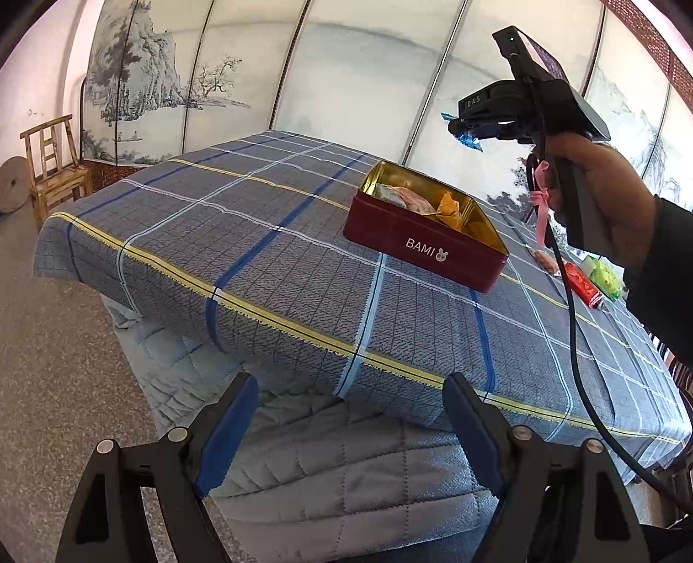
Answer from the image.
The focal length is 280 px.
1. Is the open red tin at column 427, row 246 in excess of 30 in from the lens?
no
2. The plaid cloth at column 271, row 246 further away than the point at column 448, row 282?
no
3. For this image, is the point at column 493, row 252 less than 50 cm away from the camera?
yes
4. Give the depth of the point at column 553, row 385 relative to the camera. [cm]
The point at column 553, row 385 sits about 19.7 cm away.
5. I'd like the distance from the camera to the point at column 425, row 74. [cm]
Roughly 70.7 cm.
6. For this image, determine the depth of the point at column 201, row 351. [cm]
Roughly 27.0 cm from the viewpoint.
